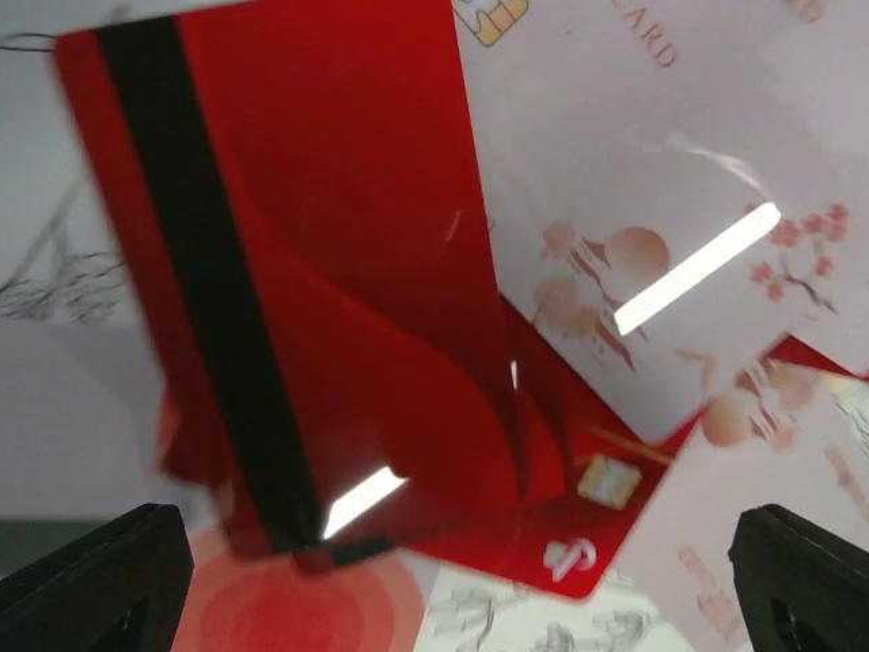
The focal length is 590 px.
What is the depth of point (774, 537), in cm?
8.2
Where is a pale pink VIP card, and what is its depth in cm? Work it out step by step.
Pixel: (771, 451)
Edge pixels: (635, 583), (849, 432)
Size in the image = √((849 − 635)² + (583 − 432)²) = 262 px
Real size ≈ 5.4 cm
Distance = focal length × real size ÷ size in the image = 590 × 5.4 ÷ 262 = 12.2 cm
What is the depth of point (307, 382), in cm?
9.6
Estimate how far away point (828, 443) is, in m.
0.119
